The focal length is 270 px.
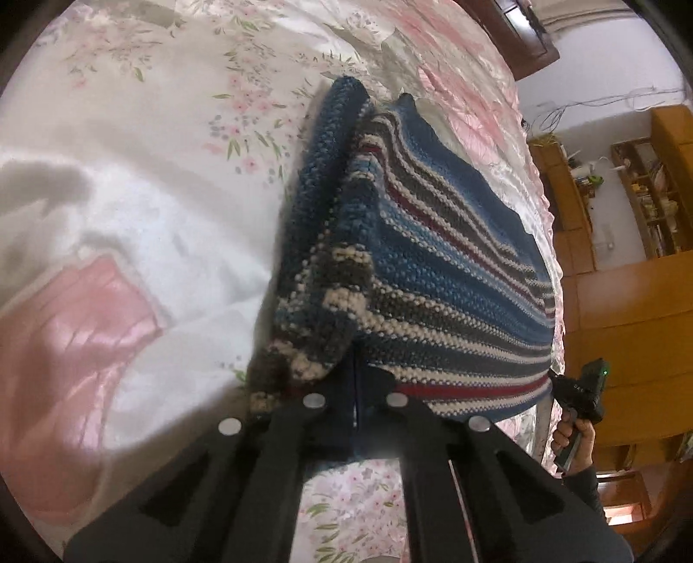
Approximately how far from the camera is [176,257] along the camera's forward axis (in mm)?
73

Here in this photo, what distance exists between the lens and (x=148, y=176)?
0.07m

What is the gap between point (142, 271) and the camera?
64mm

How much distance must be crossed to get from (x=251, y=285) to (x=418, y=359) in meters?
0.09

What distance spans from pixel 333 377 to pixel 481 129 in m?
0.47

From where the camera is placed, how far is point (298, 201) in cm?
11.5

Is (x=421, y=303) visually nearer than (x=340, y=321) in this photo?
No

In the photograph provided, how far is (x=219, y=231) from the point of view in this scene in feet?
0.28

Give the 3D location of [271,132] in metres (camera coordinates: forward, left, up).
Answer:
(0.112, 0.037, 0.075)

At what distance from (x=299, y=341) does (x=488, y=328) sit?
0.15 m

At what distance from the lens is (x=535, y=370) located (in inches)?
10.52

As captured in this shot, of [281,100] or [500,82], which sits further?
[500,82]

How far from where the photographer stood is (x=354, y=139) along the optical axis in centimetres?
13.8

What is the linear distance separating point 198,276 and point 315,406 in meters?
0.06

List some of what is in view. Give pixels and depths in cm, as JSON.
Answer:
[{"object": "striped knit", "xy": [433, 268], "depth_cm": 15.1}, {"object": "bed", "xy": [143, 182], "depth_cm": 6.5}]

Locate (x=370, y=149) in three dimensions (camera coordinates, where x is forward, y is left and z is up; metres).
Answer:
(0.130, -0.013, 0.073)

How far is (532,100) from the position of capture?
124.0 cm

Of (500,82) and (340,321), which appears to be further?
(500,82)
